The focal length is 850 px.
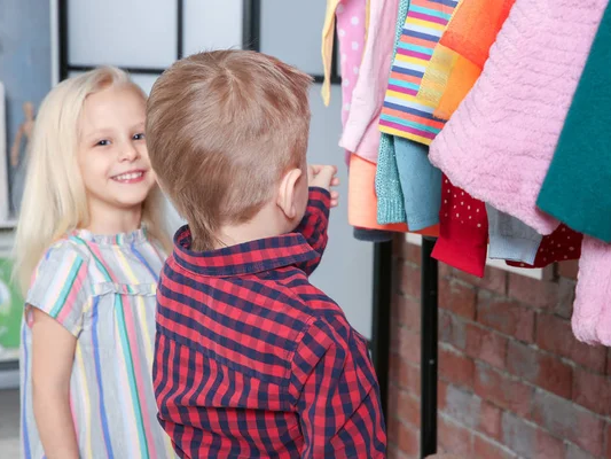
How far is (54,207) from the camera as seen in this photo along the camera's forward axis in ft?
4.55

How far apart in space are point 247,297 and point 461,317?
4.21 ft

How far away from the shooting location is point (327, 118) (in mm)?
2386

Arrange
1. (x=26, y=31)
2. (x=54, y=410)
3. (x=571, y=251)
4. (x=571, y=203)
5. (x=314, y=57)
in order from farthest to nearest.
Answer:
(x=26, y=31), (x=314, y=57), (x=54, y=410), (x=571, y=251), (x=571, y=203)

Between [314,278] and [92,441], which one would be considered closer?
[92,441]

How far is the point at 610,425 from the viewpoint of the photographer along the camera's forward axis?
1696 mm

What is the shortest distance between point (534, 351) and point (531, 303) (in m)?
0.11

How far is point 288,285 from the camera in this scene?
94cm

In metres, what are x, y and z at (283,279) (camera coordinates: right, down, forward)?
(-0.02, 0.06, 0.95)

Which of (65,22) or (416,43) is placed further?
(65,22)

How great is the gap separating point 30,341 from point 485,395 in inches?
45.1

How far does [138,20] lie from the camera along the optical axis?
245 centimetres

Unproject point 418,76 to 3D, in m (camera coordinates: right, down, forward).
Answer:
(0.15, -0.20, 1.10)

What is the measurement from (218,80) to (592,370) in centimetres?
113

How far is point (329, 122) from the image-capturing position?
2.39m

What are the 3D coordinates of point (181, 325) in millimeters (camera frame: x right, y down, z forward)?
(-148, 114, 1012)

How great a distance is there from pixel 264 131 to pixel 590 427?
3.79 feet

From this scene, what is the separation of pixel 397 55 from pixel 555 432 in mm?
1080

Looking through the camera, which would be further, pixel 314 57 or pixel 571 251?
pixel 314 57

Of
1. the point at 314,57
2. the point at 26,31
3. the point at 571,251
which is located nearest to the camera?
the point at 571,251

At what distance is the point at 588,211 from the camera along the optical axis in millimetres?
744

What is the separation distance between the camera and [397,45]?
111 centimetres

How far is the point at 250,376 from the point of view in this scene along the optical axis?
92 centimetres
